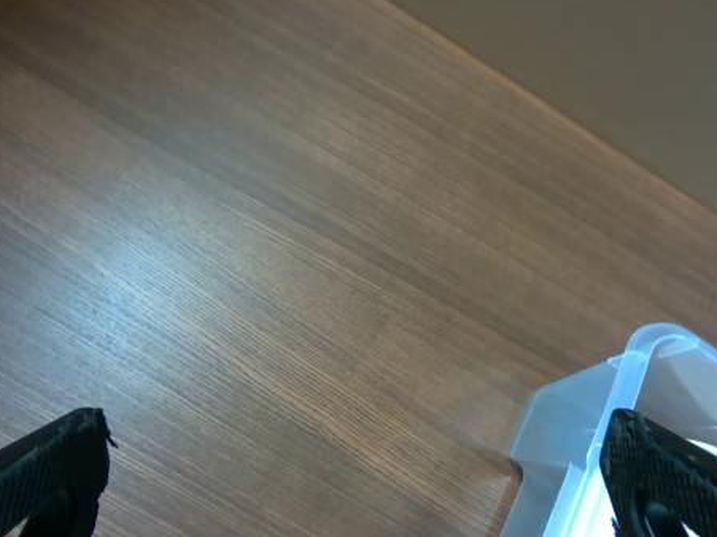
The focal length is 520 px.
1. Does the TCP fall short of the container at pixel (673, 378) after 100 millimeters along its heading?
Yes
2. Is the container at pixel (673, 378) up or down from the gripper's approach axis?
Down
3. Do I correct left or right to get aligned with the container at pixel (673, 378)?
Right
